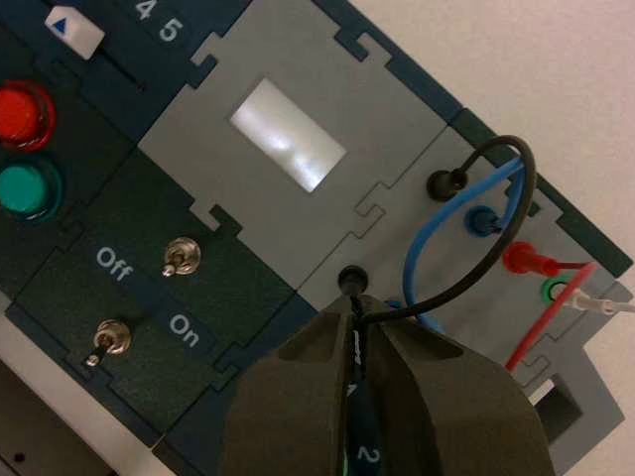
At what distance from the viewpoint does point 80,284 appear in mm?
206

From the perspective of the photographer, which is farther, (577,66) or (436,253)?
(577,66)

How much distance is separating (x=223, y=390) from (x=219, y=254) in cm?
6.6

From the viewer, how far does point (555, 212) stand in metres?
0.178

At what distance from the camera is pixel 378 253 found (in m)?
0.188

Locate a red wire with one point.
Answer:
(549, 317)

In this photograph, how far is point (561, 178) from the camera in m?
0.258

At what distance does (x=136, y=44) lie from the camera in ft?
0.630

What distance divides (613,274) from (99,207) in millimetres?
234

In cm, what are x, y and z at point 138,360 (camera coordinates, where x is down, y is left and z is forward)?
(6.0, 8.7, 20.6)

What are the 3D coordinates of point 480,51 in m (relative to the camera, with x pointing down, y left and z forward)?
(-0.116, -0.101, 0.257)

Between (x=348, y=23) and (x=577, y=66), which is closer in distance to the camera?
(x=348, y=23)

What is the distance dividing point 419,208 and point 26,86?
7.41 inches

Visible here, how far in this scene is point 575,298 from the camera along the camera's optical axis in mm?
161

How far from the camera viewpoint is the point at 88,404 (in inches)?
12.16

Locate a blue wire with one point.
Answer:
[420,249]

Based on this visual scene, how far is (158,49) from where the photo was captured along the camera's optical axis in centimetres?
19.1

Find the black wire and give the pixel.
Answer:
(500, 249)

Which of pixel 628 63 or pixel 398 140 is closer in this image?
pixel 398 140

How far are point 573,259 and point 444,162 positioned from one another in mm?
70
